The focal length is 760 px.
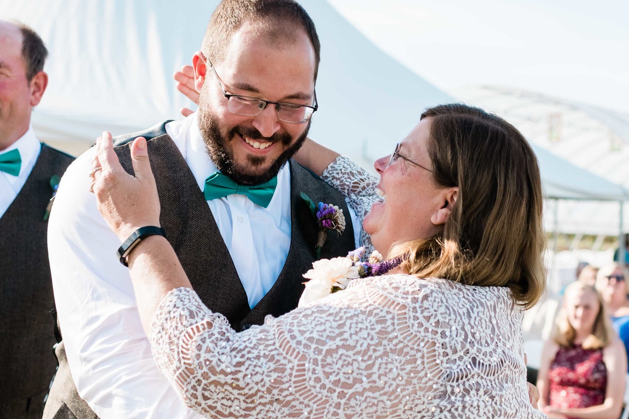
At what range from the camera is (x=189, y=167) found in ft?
6.14

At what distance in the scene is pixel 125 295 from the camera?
1559mm

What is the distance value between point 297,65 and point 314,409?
855mm

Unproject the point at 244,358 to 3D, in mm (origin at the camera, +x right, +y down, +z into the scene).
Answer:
(-119, 255, 1291)

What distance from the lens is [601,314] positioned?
521 cm

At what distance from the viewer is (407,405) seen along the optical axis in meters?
1.35

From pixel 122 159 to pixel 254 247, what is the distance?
378mm

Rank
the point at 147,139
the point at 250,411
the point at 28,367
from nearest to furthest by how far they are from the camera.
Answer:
the point at 250,411
the point at 147,139
the point at 28,367

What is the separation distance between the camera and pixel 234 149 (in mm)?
1843

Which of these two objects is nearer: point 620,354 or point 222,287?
point 222,287

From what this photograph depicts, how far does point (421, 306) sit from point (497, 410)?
0.91 ft

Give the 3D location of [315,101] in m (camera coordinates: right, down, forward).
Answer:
(0.00, -0.26, 1.85)

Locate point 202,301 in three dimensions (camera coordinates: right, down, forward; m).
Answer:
(-0.24, 0.19, 1.61)

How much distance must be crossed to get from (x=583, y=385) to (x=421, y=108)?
464cm

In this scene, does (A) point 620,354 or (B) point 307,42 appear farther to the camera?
(A) point 620,354

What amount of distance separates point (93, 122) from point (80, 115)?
13 centimetres

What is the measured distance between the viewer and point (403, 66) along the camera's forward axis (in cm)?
988

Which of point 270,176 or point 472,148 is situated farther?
point 270,176

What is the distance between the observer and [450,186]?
157cm

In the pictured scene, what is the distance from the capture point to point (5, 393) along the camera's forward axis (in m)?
2.36

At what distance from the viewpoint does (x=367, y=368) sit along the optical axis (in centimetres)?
130

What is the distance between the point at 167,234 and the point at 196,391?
1.67 feet

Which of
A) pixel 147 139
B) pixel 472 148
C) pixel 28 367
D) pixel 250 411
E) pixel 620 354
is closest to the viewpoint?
pixel 250 411
